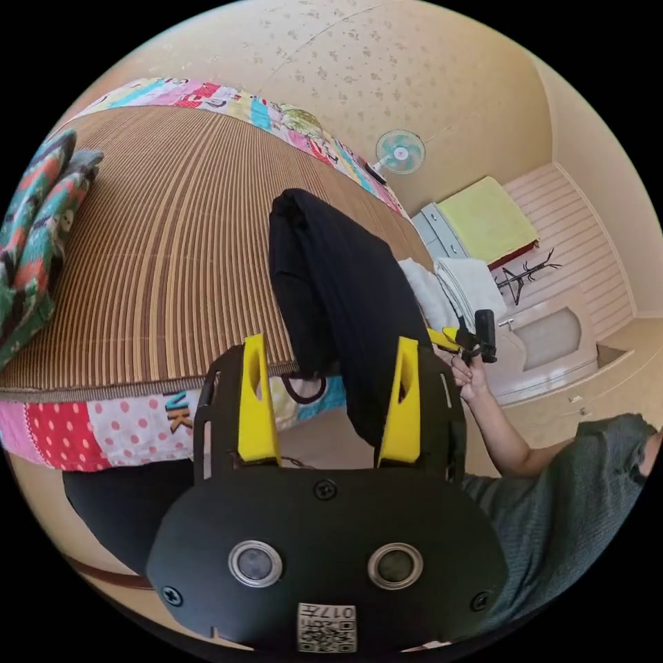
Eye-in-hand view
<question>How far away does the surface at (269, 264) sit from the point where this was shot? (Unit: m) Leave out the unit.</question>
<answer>0.24</answer>
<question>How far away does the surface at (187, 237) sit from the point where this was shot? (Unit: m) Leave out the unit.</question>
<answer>0.18</answer>
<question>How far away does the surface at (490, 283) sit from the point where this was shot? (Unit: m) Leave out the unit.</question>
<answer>0.73</answer>
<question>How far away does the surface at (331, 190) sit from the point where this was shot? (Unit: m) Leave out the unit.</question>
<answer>0.52</answer>
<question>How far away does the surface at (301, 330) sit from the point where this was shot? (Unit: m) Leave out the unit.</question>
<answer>0.23</answer>
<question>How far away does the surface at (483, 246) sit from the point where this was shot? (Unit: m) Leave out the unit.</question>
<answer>1.56</answer>
